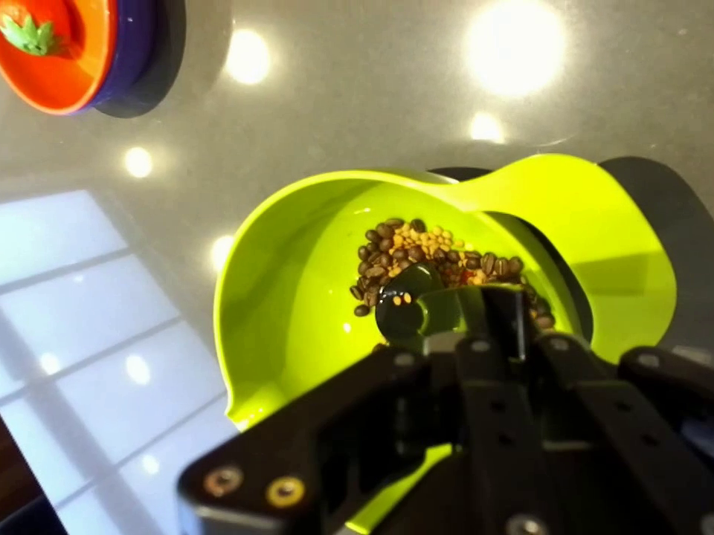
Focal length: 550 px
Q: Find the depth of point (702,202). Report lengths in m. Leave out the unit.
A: 0.239
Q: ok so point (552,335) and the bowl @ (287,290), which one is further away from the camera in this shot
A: bowl @ (287,290)
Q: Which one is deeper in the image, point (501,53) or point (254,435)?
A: point (501,53)
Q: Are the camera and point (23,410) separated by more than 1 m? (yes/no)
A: No
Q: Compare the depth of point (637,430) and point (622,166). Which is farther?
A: point (622,166)
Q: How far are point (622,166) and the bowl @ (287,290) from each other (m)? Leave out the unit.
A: 0.198
